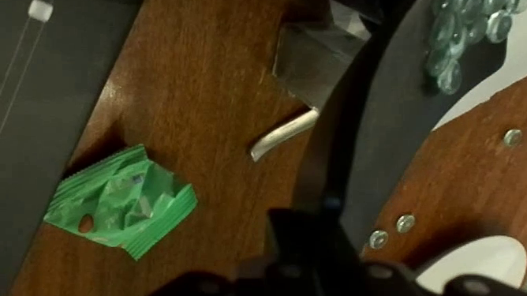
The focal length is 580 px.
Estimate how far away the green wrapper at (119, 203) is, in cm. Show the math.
Real size ≈ 6.9 cm
Edge pixels: (90, 241), (154, 161)
Apparent size = √((154 - 90)² + (241 - 161)²) = 102 px
Depth = focal length · real size / apparent size = 580 · 6.9 / 102 = 39.2 cm
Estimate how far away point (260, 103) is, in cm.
42.3
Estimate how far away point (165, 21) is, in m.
0.358
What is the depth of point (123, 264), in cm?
45.4
